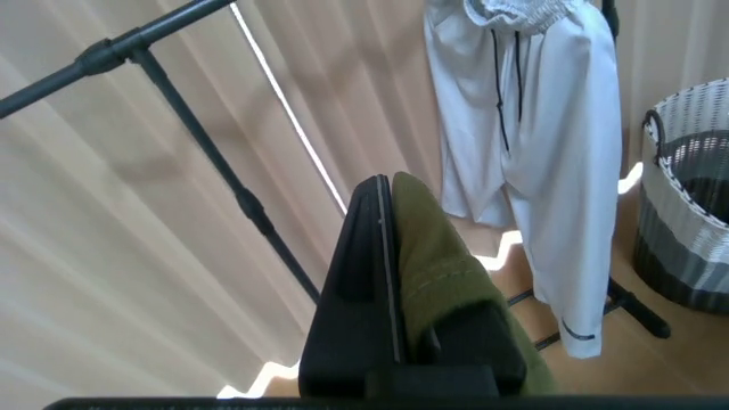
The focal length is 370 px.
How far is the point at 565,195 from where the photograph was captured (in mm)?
653

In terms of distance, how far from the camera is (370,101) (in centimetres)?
95.8

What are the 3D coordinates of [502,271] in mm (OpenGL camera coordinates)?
(484, -224, -1290)

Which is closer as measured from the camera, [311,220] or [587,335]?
[587,335]

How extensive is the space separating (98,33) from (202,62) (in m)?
0.190

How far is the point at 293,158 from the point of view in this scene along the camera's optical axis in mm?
991

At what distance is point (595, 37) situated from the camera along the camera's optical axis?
47.3 centimetres

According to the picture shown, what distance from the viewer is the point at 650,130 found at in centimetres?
91.7

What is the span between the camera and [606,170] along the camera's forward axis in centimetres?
55.6

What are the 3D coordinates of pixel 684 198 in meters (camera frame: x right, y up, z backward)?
(0.681, 0.017, -0.789)

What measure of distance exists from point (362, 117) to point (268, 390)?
985mm

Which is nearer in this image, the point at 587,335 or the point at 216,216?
the point at 587,335

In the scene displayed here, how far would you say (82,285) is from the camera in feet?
3.291

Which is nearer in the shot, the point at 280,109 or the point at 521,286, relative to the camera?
the point at 280,109

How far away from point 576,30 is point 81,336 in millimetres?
1335

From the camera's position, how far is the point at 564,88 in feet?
1.760

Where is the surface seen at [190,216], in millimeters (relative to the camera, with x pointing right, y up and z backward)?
(-458, -28, -1002)

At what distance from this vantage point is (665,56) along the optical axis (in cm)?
104.6

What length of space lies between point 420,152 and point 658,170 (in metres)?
0.564

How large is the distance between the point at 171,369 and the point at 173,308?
0.795 feet

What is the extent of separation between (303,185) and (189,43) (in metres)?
0.429

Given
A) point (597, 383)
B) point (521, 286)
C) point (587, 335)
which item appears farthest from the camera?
point (521, 286)

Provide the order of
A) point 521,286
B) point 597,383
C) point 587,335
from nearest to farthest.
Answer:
point 587,335, point 597,383, point 521,286
